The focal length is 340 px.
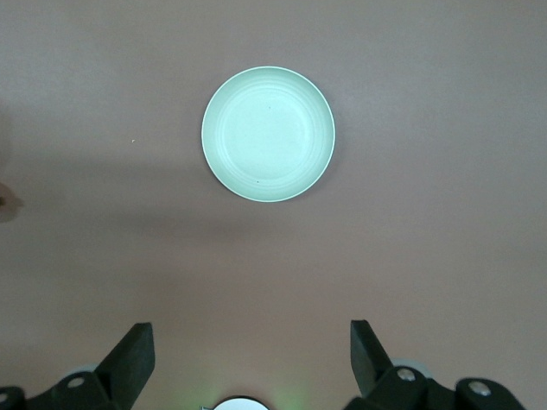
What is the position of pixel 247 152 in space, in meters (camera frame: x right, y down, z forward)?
(-0.045, -0.092, 0.586)

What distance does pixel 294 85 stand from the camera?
559 millimetres

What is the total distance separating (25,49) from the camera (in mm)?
561

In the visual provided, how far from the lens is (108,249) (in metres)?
0.634

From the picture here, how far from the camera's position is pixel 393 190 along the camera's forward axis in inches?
23.54

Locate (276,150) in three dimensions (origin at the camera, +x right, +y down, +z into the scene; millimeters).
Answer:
(6, -95, 585)

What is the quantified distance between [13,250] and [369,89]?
2.378 feet

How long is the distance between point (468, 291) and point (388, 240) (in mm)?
191

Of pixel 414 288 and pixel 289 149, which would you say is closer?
pixel 289 149

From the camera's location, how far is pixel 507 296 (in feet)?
2.087

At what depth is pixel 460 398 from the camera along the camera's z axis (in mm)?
95

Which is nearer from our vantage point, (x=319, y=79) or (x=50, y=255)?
(x=319, y=79)

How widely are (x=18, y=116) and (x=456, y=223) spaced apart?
31.82 inches

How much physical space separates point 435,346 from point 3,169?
0.891 meters

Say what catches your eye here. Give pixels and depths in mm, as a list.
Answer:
- green plate [268, 134]: 580 mm

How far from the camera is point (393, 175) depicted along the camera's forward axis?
592 millimetres

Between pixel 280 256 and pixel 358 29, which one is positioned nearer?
pixel 358 29

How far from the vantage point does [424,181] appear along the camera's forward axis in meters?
0.593
